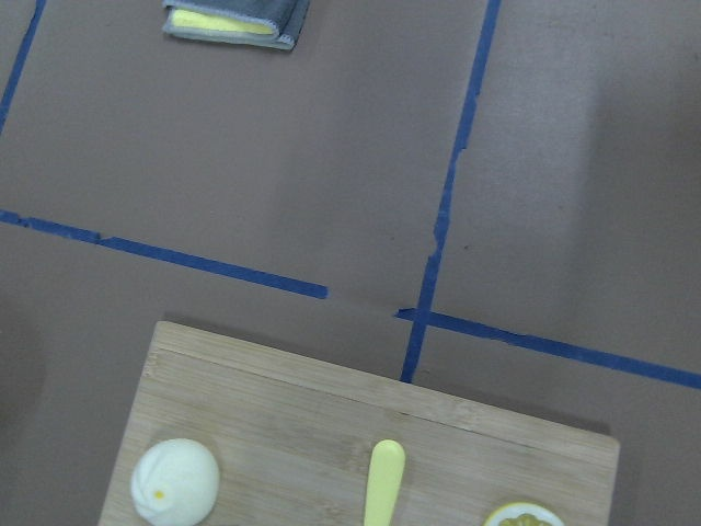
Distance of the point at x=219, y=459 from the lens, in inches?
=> 14.0 in, roughly.
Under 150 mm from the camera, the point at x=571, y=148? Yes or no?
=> no
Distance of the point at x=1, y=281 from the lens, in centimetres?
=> 42.1 cm or so.
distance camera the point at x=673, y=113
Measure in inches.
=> It's 14.6 in away.
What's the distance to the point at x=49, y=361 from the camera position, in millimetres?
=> I'd say 404 mm.
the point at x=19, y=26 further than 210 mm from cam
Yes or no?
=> yes
